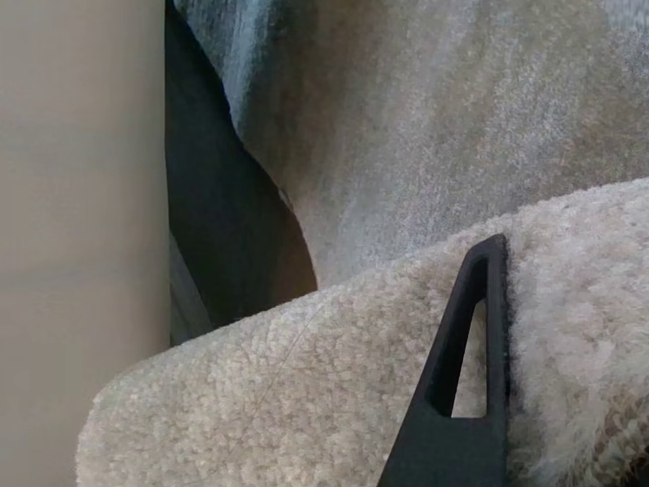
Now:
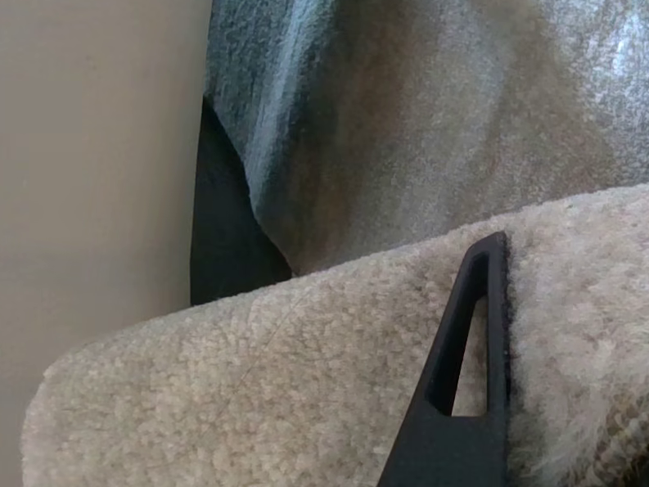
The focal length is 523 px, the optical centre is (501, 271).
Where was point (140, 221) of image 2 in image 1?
[107, 92]
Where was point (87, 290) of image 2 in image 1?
[55, 168]
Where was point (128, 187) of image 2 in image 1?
[89, 51]
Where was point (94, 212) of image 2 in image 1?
[54, 76]
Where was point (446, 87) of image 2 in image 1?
out of view
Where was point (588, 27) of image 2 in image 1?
out of view
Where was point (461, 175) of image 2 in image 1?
[450, 64]
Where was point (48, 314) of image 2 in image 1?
[15, 191]
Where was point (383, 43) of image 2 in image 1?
out of view
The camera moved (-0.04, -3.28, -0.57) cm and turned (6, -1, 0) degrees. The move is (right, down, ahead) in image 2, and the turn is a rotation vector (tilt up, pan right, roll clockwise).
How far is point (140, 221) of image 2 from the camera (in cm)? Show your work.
In image 1: (107, 92)
Lens distortion: too large to triangulate
Depth ≈ 25.4 cm
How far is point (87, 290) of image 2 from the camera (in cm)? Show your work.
In image 1: (55, 168)
Lens distortion: too large to triangulate
Depth ≈ 25.4 cm
